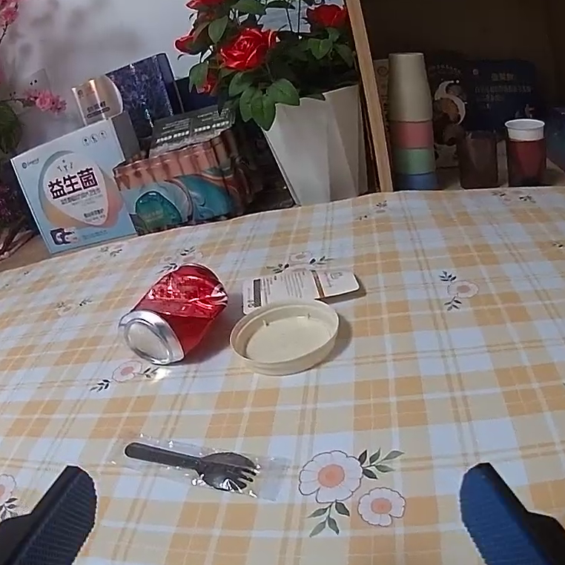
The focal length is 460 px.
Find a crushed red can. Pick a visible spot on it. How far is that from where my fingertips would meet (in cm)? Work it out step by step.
Where the fingertips would meet: pixel (284, 470), depth ≈ 12.9 cm
Crushed red can: pixel (174, 312), depth ≈ 40.5 cm
Forward = object depth - fingertip depth = 40.5 - 12.9 = 27.6 cm
Right of the fingertips ≈ -9.6 cm
Down from the fingertips ≈ -6.5 cm
Distance = √(forward² + right² + down²) = √(27.6² + (-9.6)² + (-6.5)²) = 29.9 cm
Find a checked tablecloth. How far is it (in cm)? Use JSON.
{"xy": [538, 344], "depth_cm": 32.0}
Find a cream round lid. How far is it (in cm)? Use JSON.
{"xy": [284, 334], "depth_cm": 40.3}
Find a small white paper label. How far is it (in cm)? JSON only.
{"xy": [301, 285], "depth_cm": 44.5}
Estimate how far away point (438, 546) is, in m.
0.215
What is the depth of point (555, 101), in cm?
74.2
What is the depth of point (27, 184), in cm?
81.5
